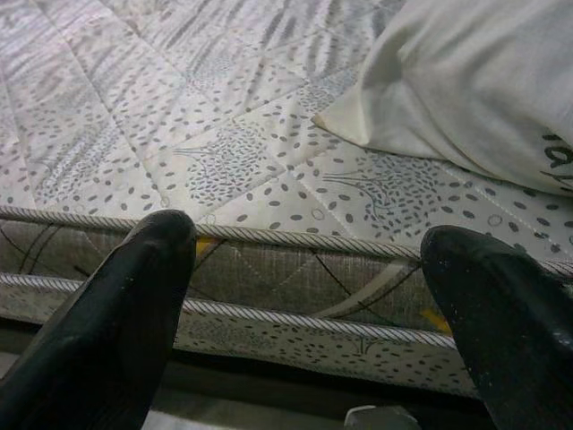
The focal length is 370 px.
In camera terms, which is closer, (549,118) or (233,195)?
(549,118)

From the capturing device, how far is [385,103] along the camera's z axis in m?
0.307

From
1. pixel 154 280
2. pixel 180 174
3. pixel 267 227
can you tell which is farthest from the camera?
pixel 180 174

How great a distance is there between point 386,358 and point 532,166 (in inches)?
7.87

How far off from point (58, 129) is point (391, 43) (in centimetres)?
36.9

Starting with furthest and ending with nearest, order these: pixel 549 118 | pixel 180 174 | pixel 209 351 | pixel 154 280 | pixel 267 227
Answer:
1. pixel 209 351
2. pixel 180 174
3. pixel 267 227
4. pixel 549 118
5. pixel 154 280

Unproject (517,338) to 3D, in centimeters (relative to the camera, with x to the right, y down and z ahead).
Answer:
(4.1, 2.2, 6.4)

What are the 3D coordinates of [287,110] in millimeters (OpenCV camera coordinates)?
(0, -109, 378)

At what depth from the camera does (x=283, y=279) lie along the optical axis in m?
0.279

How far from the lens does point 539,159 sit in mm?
238

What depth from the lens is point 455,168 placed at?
300 millimetres

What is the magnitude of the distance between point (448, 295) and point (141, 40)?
23.56 inches

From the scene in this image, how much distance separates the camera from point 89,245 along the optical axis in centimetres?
31.3

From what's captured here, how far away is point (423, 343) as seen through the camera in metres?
0.283

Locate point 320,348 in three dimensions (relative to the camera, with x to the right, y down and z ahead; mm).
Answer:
(30, 125, 344)

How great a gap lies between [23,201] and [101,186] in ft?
0.251

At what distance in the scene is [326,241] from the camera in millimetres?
267

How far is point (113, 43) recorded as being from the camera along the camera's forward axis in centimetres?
55.4

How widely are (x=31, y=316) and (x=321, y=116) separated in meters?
0.427

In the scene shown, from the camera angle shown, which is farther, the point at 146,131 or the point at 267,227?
the point at 146,131

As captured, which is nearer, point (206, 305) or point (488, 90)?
point (488, 90)

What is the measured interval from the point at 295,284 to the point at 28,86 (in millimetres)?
480

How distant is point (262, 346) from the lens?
37.1 cm
